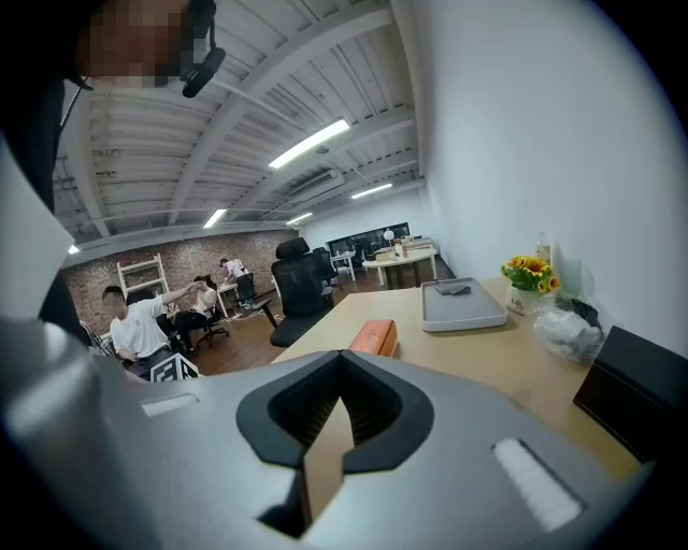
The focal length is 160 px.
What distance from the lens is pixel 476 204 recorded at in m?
1.075

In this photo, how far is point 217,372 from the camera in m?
1.593

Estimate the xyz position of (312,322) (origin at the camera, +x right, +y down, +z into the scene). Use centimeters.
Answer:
(-27.3, 42.5, 132.4)

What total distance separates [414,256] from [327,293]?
1.159 m

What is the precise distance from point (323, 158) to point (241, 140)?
52.66 inches

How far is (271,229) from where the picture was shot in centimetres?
551.7

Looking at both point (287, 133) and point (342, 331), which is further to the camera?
point (287, 133)

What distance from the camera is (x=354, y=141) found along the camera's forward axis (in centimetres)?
215.2

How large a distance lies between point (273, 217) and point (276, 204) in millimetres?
458

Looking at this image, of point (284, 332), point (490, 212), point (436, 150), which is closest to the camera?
point (490, 212)

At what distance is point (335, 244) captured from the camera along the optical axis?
5.229 m

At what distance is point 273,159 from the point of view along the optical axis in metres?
1.758

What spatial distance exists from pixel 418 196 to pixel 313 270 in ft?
15.253

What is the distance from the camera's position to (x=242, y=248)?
4740 mm

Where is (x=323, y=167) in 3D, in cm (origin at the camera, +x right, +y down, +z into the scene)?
(-49.8, -244.3, 335.5)

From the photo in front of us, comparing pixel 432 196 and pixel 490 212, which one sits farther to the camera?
pixel 432 196

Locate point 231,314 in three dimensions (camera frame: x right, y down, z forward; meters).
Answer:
(-3.063, 1.131, 3.826)

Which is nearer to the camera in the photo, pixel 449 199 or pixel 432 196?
pixel 449 199

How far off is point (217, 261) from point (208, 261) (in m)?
0.288

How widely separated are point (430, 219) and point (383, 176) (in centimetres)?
202.8

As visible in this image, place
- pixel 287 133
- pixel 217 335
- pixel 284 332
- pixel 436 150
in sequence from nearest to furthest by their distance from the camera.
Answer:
pixel 284 332 → pixel 436 150 → pixel 287 133 → pixel 217 335

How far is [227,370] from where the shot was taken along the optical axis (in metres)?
1.627

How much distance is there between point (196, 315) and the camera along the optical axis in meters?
2.228
